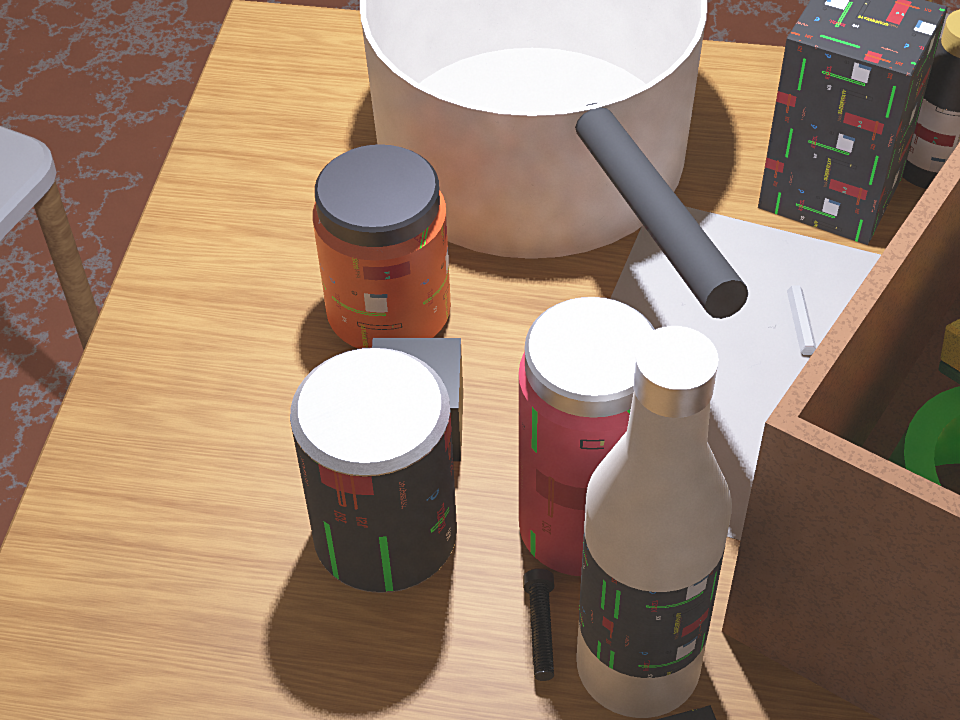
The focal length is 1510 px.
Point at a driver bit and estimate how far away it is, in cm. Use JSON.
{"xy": [801, 320], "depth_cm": 85.6}
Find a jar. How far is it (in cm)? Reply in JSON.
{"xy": [571, 417], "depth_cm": 66.3}
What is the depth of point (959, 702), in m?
0.663
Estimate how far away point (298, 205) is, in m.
0.935
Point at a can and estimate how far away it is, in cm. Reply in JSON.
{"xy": [377, 468], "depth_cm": 67.5}
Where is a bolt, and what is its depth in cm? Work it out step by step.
Position in the image: (540, 620)
Opposite edges: (538, 568), (538, 679)
Apparent size = 679 - 568 = 111 px
Real size ~ 5.7 cm
Distance from the camera = focal length * real size / apparent size = 1510 * 5.7 / 111 = 77.5 cm
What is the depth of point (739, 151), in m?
0.958
